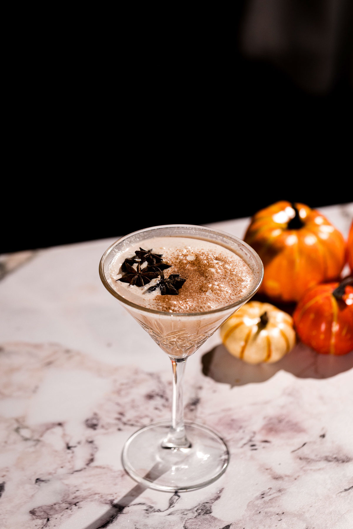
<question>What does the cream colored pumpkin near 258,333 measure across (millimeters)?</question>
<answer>~57 mm</answer>
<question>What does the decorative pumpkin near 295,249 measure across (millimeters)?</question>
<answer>~82 mm</answer>
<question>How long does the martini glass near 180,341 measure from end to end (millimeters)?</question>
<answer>~179 mm</answer>
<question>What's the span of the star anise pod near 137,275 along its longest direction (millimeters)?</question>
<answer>~26 mm</answer>
